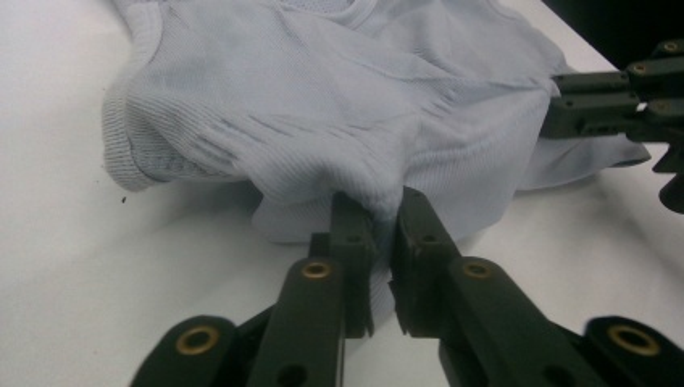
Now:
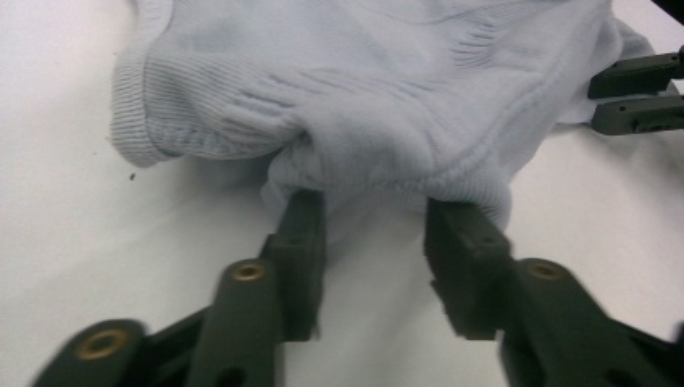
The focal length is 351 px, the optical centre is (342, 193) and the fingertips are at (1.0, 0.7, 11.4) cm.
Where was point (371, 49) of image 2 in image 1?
[336, 99]
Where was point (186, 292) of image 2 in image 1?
[172, 295]
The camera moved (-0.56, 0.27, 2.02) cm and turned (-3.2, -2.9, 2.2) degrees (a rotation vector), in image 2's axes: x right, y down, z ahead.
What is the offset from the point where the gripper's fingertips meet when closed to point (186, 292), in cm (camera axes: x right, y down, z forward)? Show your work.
In image 1: (172, 295)
Lens distortion: small, but the point shifts too little to triangulate reliably
Depth ≈ 11.1 cm
Right of the camera = (x - centre x) × depth / focal length = (186 - 342) × 11.1 / 351 = -4.9 cm
Down from the camera = (y - centre y) × depth / focal length = (292 - 193) × 11.1 / 351 = 3.1 cm
From the fingertips = (right, down, depth) - fingertips = (-4.9, 3.1, 11.1) - (1.0, 0.7, 11.4) = (-5.9, 2.4, -0.3) cm
Between the fingers? no
